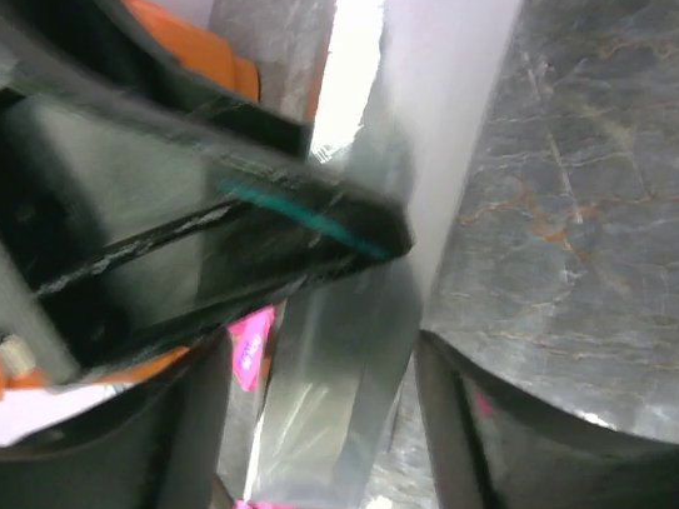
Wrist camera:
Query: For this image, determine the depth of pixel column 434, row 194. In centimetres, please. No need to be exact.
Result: about 11 cm
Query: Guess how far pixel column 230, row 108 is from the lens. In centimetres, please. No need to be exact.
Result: about 15 cm
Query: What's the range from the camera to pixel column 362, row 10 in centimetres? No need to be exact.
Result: about 10 cm
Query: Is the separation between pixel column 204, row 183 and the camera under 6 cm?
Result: no
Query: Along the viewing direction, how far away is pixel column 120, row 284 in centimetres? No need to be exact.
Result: about 11 cm
